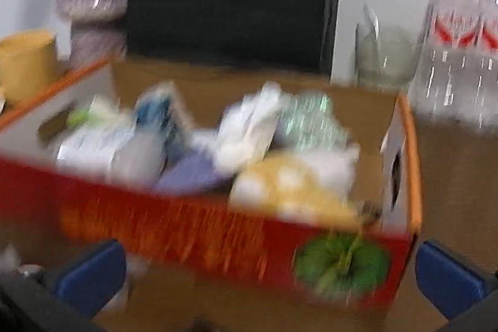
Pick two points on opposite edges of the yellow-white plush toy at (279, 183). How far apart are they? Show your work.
Real span ≈ 7.5 cm
Opposite edges: (240, 174), (345, 200)
Apparent span = sqrt((345 - 240)^2 + (200 - 174)^2) = 108 px
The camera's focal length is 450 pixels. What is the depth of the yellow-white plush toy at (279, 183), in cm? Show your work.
Distance = focal length * real span / apparent span = 450 * 7.5 / 108 = 31.2 cm
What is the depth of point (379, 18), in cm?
56.6
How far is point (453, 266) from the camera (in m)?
0.107
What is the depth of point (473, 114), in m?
0.542
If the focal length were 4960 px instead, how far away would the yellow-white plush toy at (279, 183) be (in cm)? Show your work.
Distance = focal length * real span / apparent span = 4960 * 7.5 / 108 = 344.4 cm
